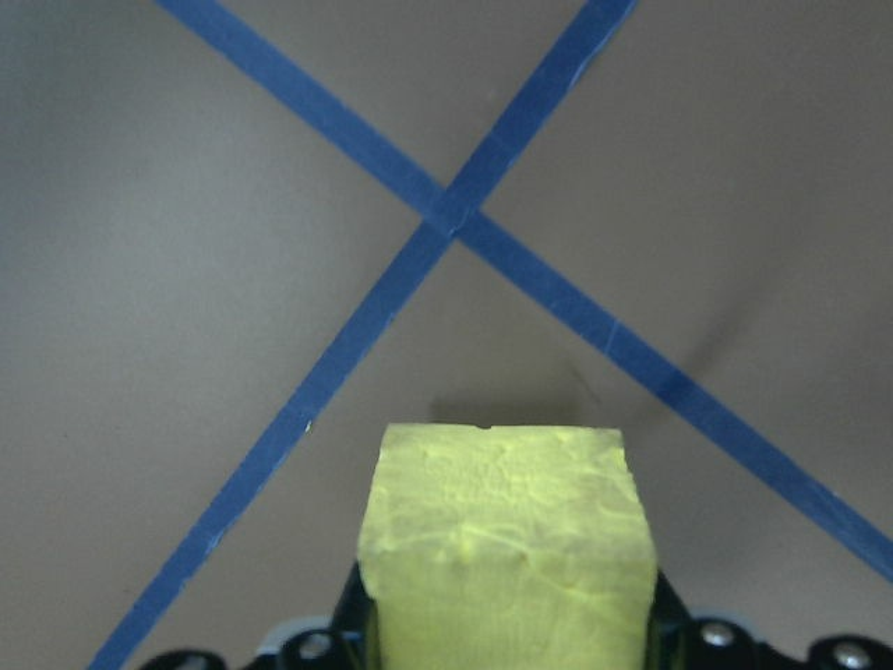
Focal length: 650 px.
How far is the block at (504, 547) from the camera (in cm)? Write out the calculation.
True size: about 5.7 cm
Opposite edges: (357, 547), (653, 547)
Size in the image = 653 - 357 = 296 px
Depth = focal length * true size / size in the image = 650 * 5.7 / 296 = 12.5 cm
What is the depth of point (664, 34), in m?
0.157
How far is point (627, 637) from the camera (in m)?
0.120
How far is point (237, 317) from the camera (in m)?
0.188
